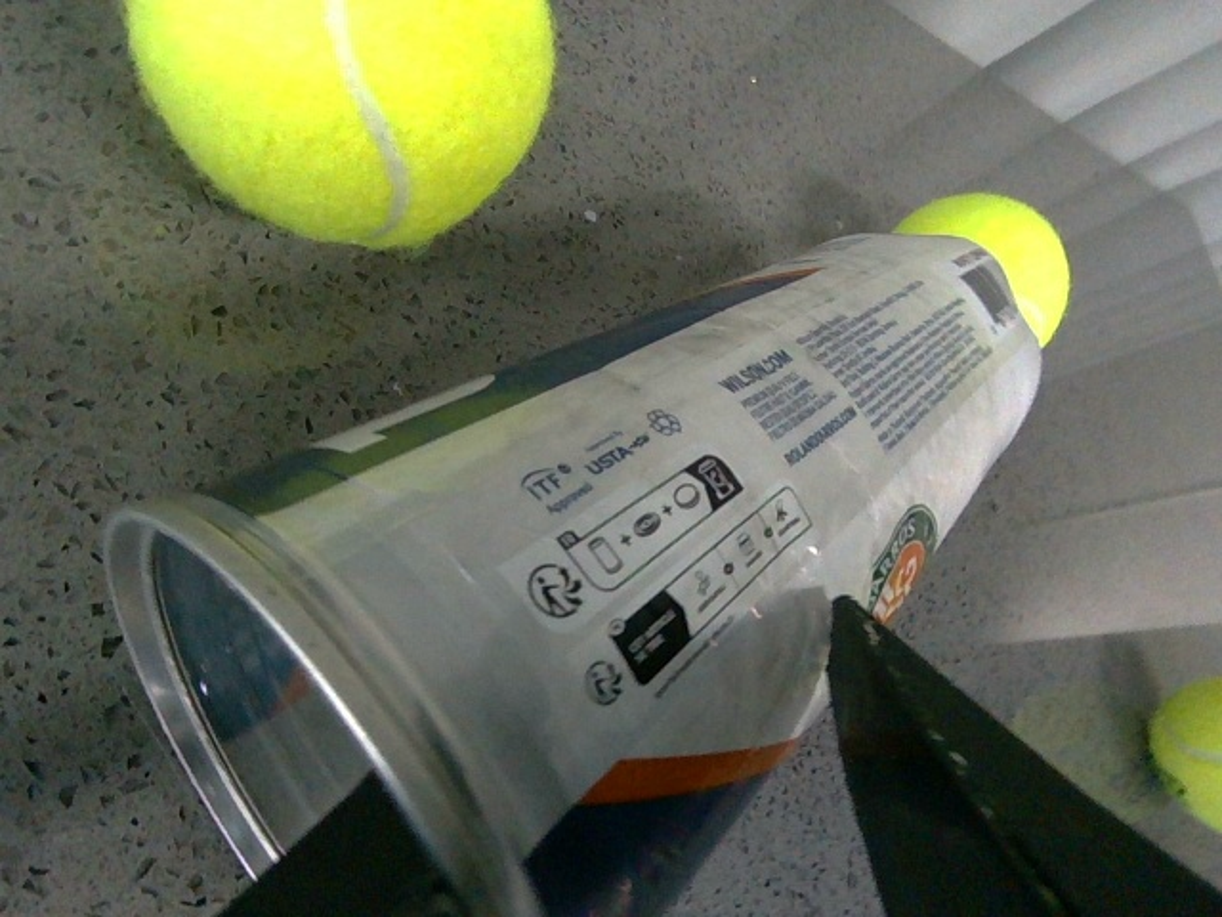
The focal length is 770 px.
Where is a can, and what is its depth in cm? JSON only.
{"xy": [531, 600], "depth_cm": 7.4}
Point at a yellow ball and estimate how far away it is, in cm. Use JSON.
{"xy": [363, 123], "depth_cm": 11.2}
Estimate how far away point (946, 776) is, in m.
0.072
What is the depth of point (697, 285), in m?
0.229
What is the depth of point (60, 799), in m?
0.104
